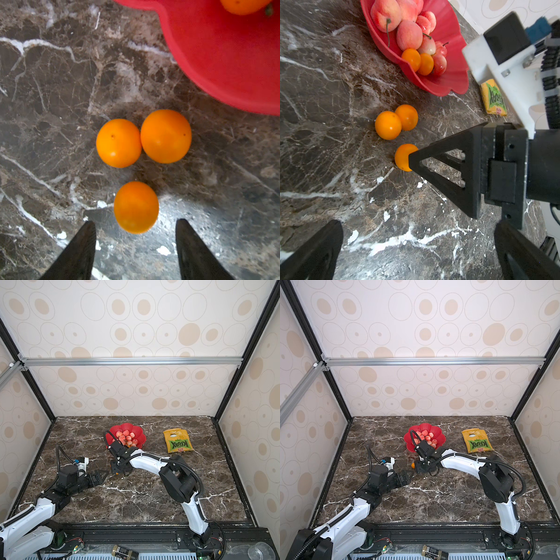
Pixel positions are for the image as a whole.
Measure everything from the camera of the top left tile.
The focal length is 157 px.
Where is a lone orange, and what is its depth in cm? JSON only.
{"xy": [135, 207], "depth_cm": 10.3}
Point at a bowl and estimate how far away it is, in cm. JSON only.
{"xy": [264, 72], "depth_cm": 6.9}
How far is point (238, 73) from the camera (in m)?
0.069
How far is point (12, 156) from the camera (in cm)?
16.7
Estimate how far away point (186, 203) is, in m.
0.123
